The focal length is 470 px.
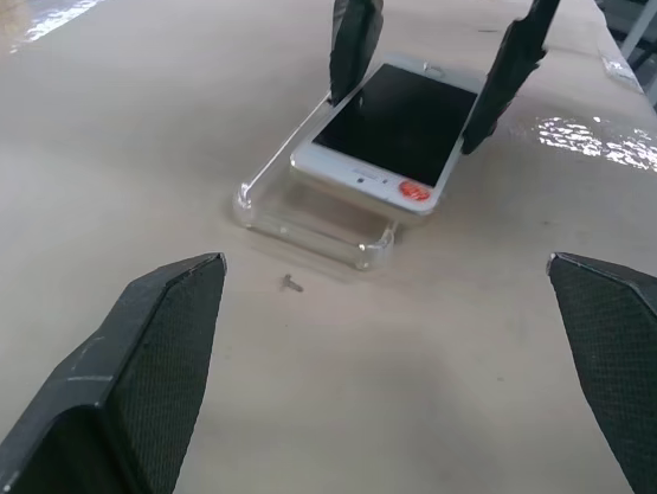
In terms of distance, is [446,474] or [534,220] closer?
[446,474]

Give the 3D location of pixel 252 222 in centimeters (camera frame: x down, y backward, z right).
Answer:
(-0.9, -17.2, -2.7)

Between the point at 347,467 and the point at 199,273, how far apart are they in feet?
0.200

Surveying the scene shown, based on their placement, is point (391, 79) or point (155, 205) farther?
point (391, 79)

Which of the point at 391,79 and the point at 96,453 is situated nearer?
the point at 96,453

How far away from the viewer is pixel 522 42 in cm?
17.1

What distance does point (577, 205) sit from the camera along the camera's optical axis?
0.201 meters

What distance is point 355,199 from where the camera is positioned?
166 mm

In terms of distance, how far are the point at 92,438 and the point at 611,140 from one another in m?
0.276

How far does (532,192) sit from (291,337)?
13.2 centimetres

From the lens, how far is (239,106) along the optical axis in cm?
22.6

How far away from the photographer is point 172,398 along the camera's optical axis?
71 millimetres

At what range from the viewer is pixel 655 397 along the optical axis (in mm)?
64

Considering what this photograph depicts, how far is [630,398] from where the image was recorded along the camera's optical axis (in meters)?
0.070

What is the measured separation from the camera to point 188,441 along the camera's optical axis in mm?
78

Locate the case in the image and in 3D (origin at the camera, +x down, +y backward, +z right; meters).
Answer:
(321, 209), at (-0.015, -0.181, -0.003)

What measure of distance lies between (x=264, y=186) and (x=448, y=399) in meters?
0.106

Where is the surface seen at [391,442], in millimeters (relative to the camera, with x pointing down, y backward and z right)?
(49, -117, 16)
